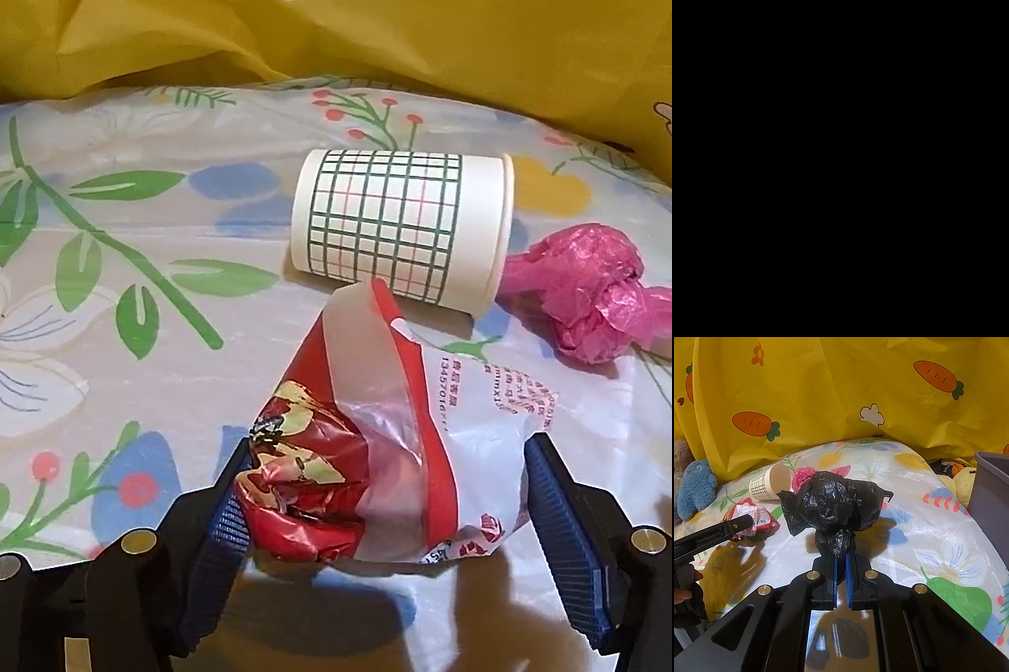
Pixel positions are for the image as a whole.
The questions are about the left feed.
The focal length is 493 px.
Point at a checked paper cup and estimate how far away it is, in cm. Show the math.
Position in the image: (400, 222)
Opposite edges: (292, 209), (508, 240)
Apparent size = √((508 − 292)² + (240 − 209)²) = 218 px
True size ≈ 7.7 cm
Distance = focal length × true size / apparent size = 493 × 7.7 / 218 = 17.4 cm
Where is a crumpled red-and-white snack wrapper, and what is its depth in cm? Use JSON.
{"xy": [457, 441], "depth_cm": 10.5}
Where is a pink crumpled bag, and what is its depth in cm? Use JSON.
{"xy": [593, 295], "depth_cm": 18.5}
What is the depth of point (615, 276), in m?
0.186
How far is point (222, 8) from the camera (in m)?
0.283
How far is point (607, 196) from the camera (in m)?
0.299
